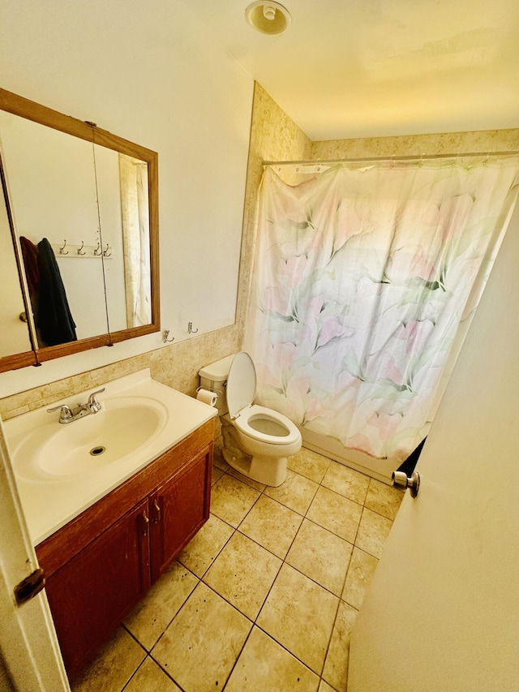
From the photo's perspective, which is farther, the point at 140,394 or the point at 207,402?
the point at 207,402

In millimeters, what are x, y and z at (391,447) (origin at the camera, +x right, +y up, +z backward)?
(905, -697, -1872)

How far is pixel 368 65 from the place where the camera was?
52.7 inches

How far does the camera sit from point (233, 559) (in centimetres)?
139

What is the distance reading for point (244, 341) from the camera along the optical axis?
7.11 feet

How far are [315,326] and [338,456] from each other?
3.48ft

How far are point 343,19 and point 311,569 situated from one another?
8.13ft

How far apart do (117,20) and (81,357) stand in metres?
1.18

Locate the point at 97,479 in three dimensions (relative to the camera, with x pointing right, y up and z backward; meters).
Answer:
(-0.48, -0.40, -0.82)

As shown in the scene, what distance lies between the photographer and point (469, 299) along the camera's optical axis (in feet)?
4.88

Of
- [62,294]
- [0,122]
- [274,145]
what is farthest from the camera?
[274,145]

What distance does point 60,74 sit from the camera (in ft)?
2.76

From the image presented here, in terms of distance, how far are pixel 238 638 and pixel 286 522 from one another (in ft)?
1.91

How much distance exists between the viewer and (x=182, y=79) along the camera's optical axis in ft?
3.90

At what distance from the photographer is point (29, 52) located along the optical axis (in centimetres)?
77

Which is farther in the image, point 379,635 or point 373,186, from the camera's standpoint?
point 373,186

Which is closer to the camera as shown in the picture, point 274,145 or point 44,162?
point 44,162

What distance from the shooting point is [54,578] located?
0.73 metres

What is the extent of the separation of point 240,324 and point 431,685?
1829 millimetres

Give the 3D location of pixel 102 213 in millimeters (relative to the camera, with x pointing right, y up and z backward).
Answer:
(-598, 504, -1039)

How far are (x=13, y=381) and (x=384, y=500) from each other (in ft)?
6.98

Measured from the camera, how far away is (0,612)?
1.22 feet

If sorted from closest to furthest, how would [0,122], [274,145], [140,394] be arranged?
1. [0,122]
2. [140,394]
3. [274,145]
